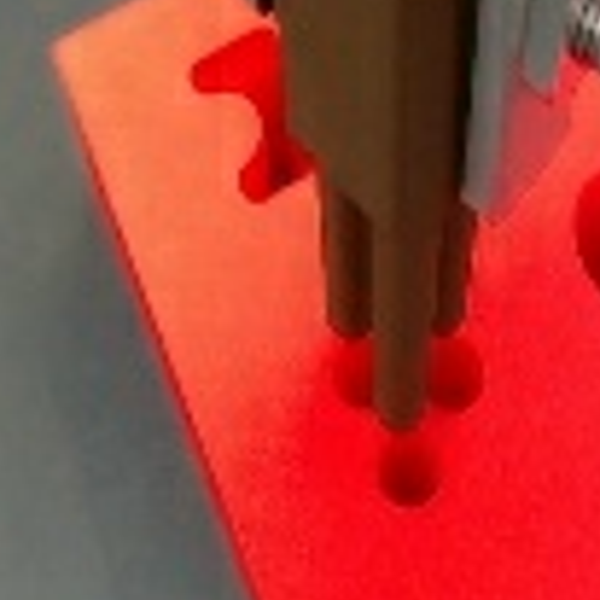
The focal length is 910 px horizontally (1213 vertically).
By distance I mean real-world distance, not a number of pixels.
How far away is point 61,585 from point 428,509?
0.345 ft

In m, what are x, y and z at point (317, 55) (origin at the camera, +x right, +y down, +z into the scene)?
(0.003, -0.026, 0.130)

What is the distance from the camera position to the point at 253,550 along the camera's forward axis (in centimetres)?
19.4

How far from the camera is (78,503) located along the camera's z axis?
0.829 ft

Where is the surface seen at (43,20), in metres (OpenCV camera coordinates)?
(-0.091, -0.075, 0.326)

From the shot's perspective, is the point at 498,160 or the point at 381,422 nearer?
the point at 498,160

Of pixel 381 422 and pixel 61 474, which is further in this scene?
pixel 61 474

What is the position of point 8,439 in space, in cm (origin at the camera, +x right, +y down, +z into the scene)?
(-8.2, 2.9, 26.2)

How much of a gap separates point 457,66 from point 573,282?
108mm

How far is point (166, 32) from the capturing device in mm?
254

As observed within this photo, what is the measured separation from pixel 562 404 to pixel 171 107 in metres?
0.116

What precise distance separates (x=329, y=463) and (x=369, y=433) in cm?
1.0

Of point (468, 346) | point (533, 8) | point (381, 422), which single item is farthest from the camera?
point (468, 346)

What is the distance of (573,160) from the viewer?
228 millimetres

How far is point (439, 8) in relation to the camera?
10.9cm

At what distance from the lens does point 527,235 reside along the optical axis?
22.0cm

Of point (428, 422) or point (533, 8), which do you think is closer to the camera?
point (533, 8)

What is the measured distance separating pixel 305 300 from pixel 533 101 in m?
0.101

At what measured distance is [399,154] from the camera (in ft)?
0.420

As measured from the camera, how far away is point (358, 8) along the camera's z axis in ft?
0.379

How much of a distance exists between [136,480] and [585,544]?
12.3 cm

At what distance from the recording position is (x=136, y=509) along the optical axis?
9.88 inches

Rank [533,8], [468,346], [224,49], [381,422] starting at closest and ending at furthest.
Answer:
[533,8]
[381,422]
[468,346]
[224,49]
